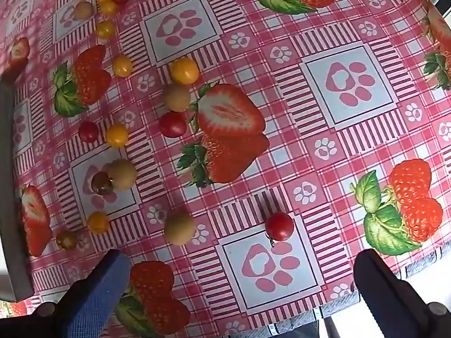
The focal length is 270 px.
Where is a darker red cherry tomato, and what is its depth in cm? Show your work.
Pixel: (279, 225)
Edges: (279, 211), (279, 241)
Size in pixels = 241 − 211 = 30 px
Physical size ≈ 2.3 cm
Distance from the camera = focal length × physical size / size in pixels = 270 × 2.3 / 30 = 20.7 cm
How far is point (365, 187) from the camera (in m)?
0.211
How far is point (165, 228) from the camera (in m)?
0.208
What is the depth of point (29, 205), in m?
0.251
